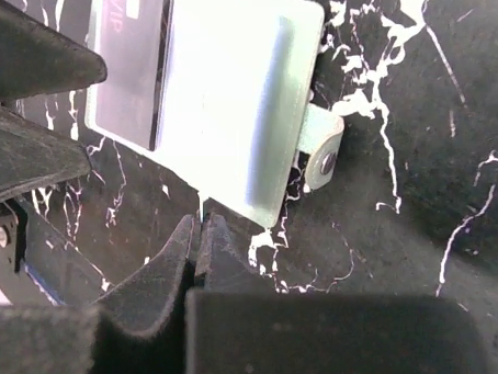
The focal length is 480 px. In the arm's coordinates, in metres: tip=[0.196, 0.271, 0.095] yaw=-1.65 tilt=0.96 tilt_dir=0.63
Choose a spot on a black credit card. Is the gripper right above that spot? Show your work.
Black credit card: at (134, 27)
Where the gripper would land: (331, 181)
Gap right in the image ≈ -0.114 m
Gap up in the image ≈ 0.070 m
Image right, in the arm's axes = (cos(yaw), sin(yaw)) = (cos(-1.65), sin(-1.65)) = (-0.079, -0.997)
Image up, in the arm's axes = (-sin(yaw), cos(yaw)) = (0.997, -0.079)
Move = gap right · image right + gap up · image up = -0.114 · (-0.079, -0.997) + 0.070 · (0.997, -0.079) = (0.079, 0.108) m
Target = tip + move = (0.196, 0.271) + (0.079, 0.108) = (0.275, 0.379) m
Distance to move = √(0.079² + 0.108²) = 0.134 m
Lined up (within 0.02 m)? 0.134 ≥ 0.02, so no
